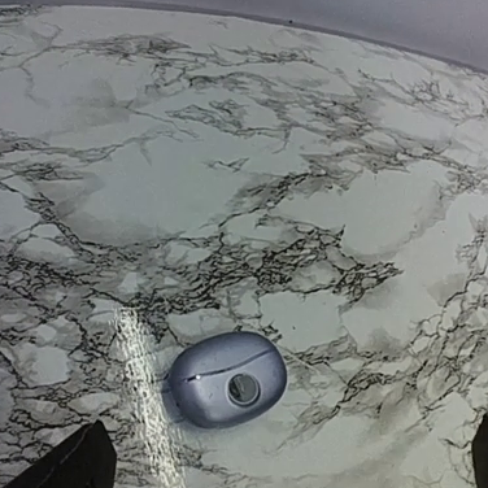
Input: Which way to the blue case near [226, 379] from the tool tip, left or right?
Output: left
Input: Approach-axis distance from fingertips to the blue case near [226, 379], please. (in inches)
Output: about 3.6 in
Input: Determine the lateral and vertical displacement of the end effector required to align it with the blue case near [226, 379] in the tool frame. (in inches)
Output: 1.3 in left and 2.6 in down
